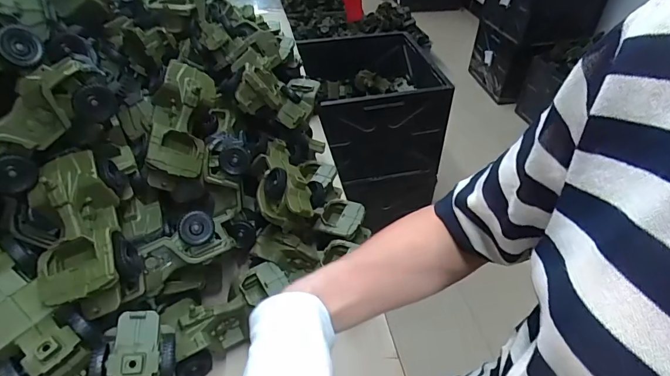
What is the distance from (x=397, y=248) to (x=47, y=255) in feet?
1.191

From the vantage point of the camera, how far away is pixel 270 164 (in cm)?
62.5

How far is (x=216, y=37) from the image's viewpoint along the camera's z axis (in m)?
0.719

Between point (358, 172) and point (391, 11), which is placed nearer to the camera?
point (358, 172)

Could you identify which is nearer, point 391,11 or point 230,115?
point 230,115

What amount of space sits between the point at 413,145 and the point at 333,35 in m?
1.097

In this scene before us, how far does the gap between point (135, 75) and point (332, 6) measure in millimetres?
1809

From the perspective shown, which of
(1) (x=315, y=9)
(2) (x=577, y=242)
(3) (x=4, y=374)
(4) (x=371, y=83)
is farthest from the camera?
(1) (x=315, y=9)

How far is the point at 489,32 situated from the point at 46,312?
2.256 meters

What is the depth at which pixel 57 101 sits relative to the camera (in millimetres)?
463

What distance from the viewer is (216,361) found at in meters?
0.550

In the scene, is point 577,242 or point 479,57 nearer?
point 577,242

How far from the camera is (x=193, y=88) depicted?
0.593 metres

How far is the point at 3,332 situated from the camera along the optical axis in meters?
0.415

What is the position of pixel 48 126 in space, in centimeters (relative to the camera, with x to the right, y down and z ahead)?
(-32.5, -7.0, 47.1)

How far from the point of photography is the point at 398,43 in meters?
1.502

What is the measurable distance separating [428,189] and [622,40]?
47.84 inches

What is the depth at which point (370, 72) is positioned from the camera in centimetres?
146.1

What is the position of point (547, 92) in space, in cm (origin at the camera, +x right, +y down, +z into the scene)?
(94.4, -42.3, 184.1)

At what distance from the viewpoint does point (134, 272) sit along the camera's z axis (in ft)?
1.562

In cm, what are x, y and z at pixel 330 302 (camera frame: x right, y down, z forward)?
(-0.3, 8.6, 31.0)

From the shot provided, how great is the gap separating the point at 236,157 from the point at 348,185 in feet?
2.438

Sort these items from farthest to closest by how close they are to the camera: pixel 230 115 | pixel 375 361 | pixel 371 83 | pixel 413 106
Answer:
pixel 371 83
pixel 413 106
pixel 230 115
pixel 375 361
